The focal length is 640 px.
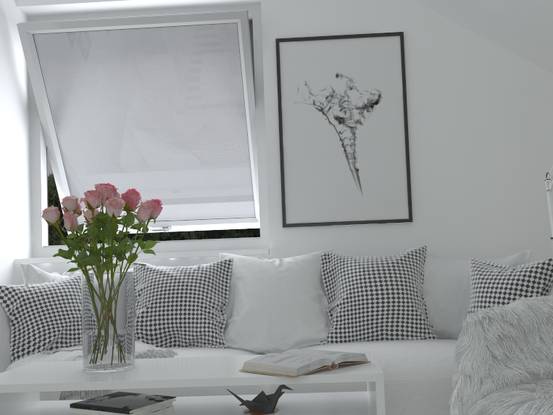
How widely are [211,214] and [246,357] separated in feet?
6.69

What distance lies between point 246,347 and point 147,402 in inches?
39.0

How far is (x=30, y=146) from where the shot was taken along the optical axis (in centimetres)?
390

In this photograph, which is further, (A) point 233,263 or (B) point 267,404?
(A) point 233,263

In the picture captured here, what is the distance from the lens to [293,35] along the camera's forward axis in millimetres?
3693

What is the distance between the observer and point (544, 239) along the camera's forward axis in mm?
3483

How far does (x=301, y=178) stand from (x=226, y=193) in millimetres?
667

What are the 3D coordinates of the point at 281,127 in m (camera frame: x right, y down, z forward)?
(0.03, -0.45, 3.64)

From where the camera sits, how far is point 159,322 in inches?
120

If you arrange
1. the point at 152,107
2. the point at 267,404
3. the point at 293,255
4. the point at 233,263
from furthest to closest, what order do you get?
the point at 152,107
the point at 293,255
the point at 233,263
the point at 267,404

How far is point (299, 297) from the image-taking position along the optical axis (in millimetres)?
3015

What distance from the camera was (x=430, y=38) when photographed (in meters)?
3.63

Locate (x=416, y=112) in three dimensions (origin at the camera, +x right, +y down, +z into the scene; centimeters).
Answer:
(78, -53, 360)

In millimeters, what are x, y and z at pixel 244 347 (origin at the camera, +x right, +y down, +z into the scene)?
(-147, 646, 2940)

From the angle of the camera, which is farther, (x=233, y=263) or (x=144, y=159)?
(x=144, y=159)

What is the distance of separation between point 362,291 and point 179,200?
160 centimetres

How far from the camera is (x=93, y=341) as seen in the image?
6.58 ft

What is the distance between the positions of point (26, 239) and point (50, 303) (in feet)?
3.28

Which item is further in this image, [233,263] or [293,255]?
[293,255]

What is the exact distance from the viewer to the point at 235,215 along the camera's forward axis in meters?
4.14

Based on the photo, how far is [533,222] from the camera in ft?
11.5

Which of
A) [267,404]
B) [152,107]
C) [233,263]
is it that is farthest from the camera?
[152,107]

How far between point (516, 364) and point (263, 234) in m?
2.17
